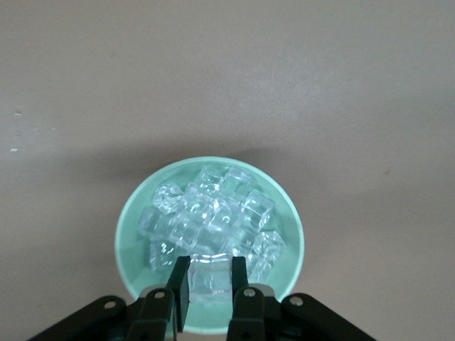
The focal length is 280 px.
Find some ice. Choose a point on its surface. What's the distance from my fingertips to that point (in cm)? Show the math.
Where the fingertips would meet: pixel (210, 271), depth ~ 16.4 cm
Ice: pixel (209, 271), depth ~ 17.0 cm
Ahead = object depth - fingertip depth = 17.0 - 16.4 = 0.6 cm
Right of the fingertips ~ -0.1 cm
Down from the fingertips ~ 0.2 cm
Total distance = sqrt(ahead**2 + right**2 + down**2) = sqrt(0.6**2 + (-0.1)**2 + 0.2**2) = 0.6 cm
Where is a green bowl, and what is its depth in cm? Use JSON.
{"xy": [204, 319], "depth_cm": 22.0}
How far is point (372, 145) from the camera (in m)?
0.238
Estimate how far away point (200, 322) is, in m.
0.216
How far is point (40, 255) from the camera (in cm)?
25.1
